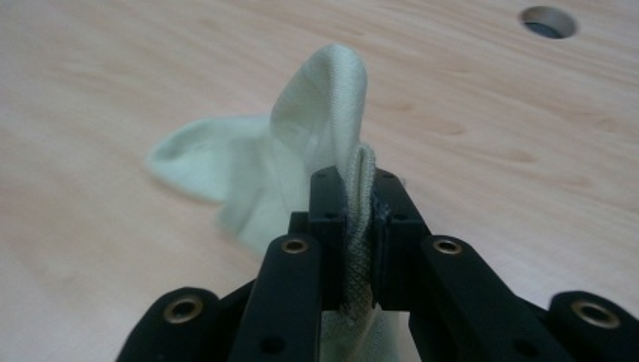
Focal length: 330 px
Input: Give the 3D distance separating the spot at (x=103, y=228) and the pinched sock at (x=321, y=97). (Unit: cm) A rough figure will do. Write numbers in words.
Output: seventeen centimetres
Input: Give the 3D distance separating the spot at (x=158, y=207) and the spot at (x=213, y=222). (Unit: cm) A rough figure will do. Write numbers in words.
Output: four centimetres
Input: Give the 3D distance separating the spot at (x=498, y=166) and the spot at (x=627, y=100). (Unit: cm) A rough figure will do. Write numbers in words.
Output: thirteen centimetres
Input: Give the 3D distance separating the spot at (x=326, y=168) and the spot at (x=345, y=142). (Unit: cm) A rough figure will do. Write numbers in words.
Output: one centimetre
Input: Estimate the distance from the camera to the pinched sock at (x=321, y=97). (Unit: cm) A rough figure will do. Write numbers in words.
Output: thirteen centimetres
Input: Is the distance from the camera to the spot at (x=158, y=207) smaller than the distance from the camera to the spot at (x=627, y=100)?
Output: yep
